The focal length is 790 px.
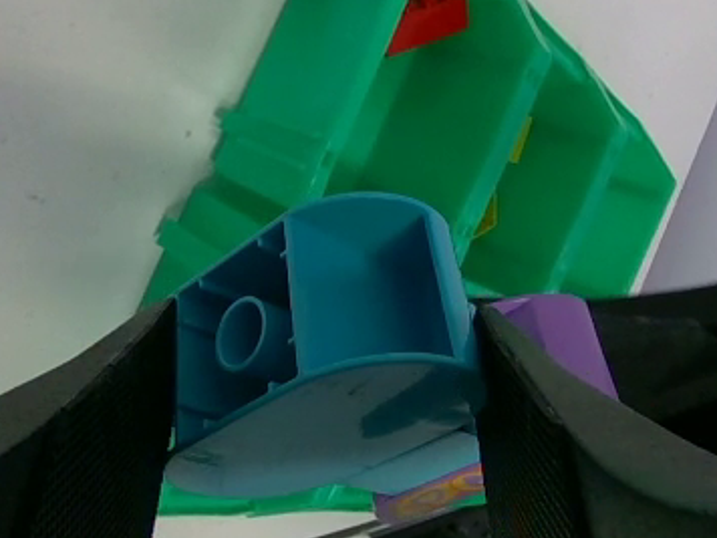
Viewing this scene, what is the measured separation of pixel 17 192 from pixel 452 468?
247mm

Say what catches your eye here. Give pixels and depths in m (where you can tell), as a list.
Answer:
- teal lego (323, 315): 0.125 m
- purple brick (552, 337)

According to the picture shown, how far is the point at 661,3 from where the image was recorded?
632 millimetres

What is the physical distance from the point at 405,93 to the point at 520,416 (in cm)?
36.8

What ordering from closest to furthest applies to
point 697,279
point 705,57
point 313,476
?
point 313,476, point 705,57, point 697,279

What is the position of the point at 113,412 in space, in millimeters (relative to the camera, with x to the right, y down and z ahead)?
(-32, 18, 104)

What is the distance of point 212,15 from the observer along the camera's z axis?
36.0 centimetres

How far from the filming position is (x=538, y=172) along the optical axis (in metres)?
0.526

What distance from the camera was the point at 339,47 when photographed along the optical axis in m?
0.343

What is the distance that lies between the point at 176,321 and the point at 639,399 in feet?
0.432

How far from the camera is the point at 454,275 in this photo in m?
0.134

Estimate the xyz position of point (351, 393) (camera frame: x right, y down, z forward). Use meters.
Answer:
(-0.001, 0.019, 0.123)

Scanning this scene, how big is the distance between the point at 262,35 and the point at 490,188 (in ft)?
0.473

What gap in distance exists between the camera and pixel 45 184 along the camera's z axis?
0.340m

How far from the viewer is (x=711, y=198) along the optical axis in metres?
0.820

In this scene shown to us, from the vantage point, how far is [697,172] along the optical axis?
82.8cm

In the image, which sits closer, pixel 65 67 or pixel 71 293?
pixel 65 67

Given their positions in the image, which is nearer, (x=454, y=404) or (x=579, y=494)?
(x=579, y=494)
